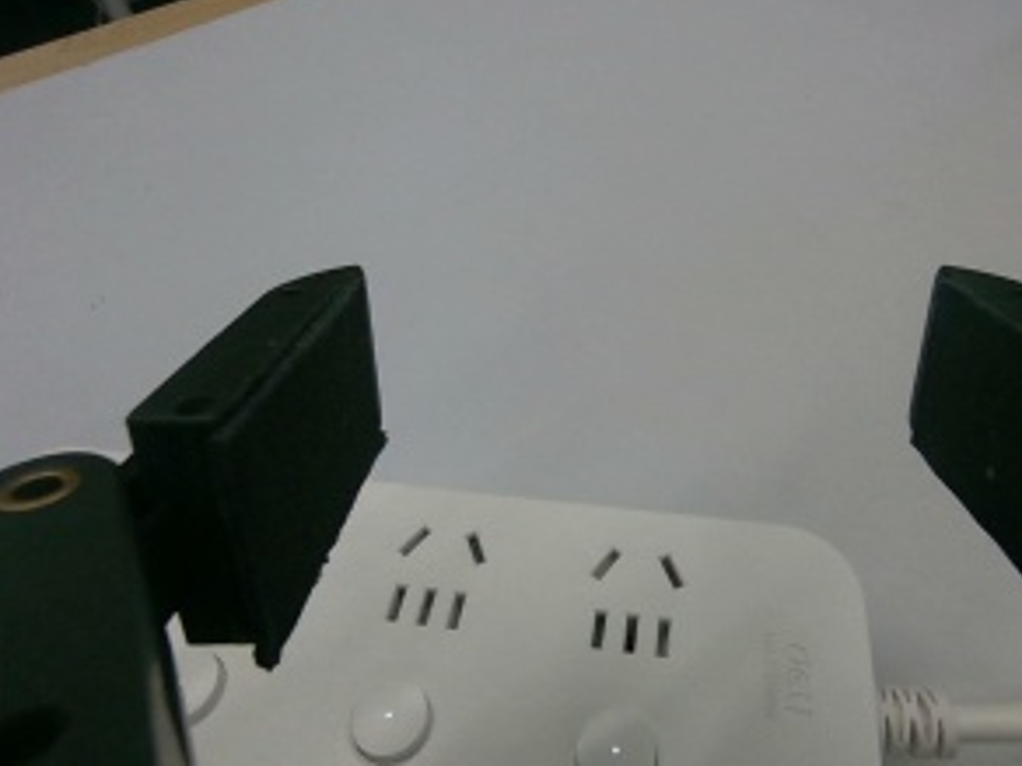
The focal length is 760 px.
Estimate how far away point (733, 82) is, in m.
0.361
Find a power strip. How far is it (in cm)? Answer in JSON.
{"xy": [530, 634], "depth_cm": 15.2}
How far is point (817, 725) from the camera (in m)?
0.137
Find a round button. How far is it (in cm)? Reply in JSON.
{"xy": [390, 715], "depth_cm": 14.3}
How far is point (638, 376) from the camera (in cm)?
23.8
